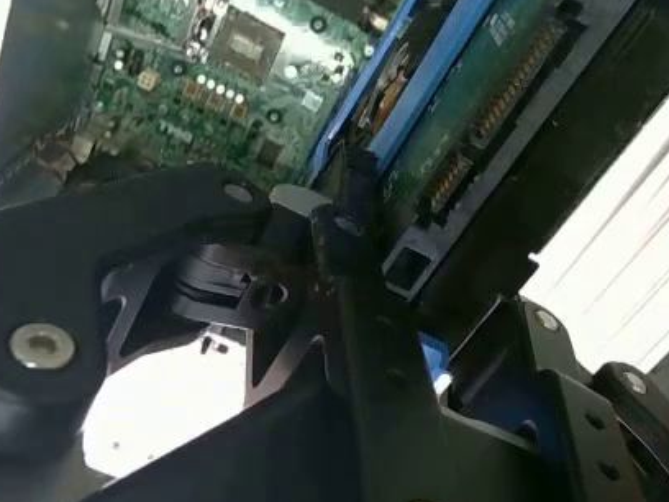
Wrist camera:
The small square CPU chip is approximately 41 millimetres in width.
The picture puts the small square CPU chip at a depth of 447 millimetres.
